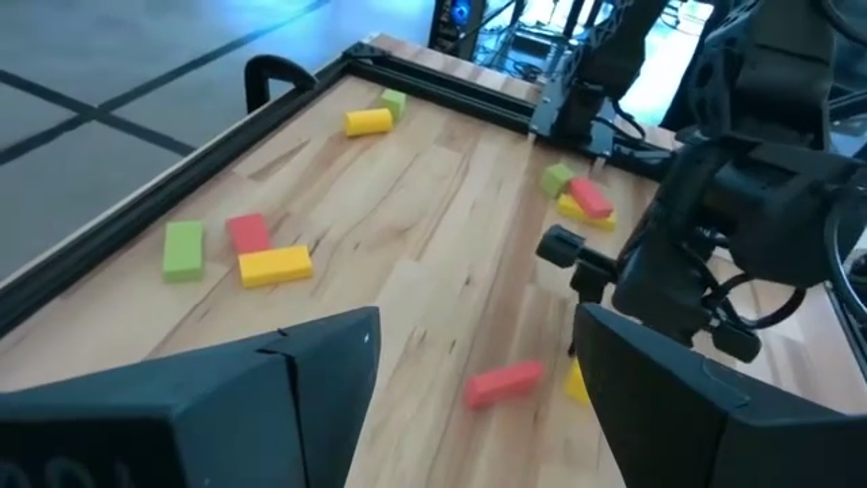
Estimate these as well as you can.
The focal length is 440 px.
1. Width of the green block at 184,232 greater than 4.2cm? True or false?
false
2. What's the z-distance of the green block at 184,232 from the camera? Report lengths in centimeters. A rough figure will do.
roughly 40cm
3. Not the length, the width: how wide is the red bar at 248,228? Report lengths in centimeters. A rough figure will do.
roughly 3cm
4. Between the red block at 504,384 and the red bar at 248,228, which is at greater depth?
the red bar
